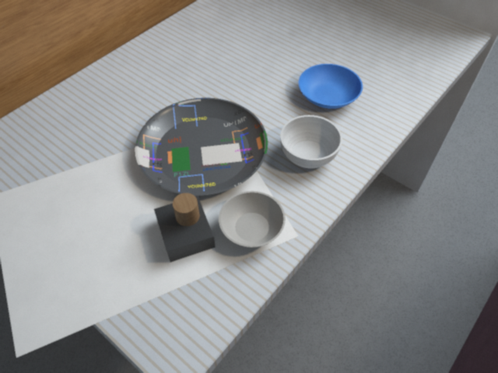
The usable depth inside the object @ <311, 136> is 4 centimeters.
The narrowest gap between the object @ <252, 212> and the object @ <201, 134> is 2 centimeters.
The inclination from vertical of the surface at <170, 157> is 90 degrees.
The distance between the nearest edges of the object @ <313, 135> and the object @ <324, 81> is 5 centimeters.
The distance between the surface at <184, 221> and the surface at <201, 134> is 22 centimeters.
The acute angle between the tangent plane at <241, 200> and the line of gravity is 31 degrees.
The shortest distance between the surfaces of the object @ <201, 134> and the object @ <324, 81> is 11 centimeters.
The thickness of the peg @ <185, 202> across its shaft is 4 centimeters.
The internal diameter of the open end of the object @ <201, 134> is 23 centimeters.
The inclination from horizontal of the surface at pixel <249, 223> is 0 degrees.
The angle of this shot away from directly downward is 37 degrees.
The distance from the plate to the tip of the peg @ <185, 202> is 4 centimeters.
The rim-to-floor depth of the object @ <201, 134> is 2 centimeters.
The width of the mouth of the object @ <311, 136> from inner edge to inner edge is 10 centimeters.
